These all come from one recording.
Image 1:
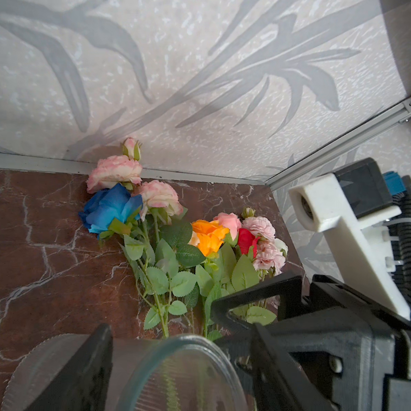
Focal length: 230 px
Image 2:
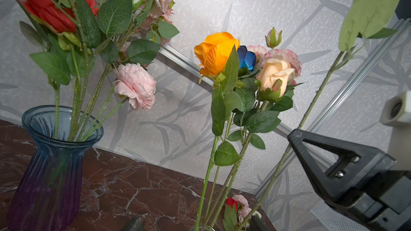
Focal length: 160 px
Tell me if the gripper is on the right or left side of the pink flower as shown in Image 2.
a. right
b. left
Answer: a
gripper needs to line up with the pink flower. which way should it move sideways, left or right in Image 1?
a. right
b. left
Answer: b
